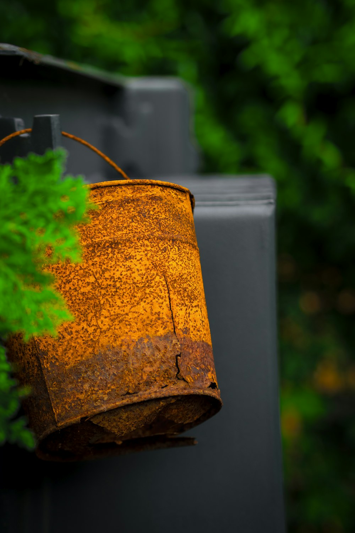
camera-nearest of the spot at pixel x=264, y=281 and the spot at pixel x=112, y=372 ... the spot at pixel x=112, y=372
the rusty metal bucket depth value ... 65 centimeters
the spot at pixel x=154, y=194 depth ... 69 centimeters
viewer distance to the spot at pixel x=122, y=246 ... 67 centimeters
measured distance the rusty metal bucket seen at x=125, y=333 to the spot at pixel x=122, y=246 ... 7 centimeters
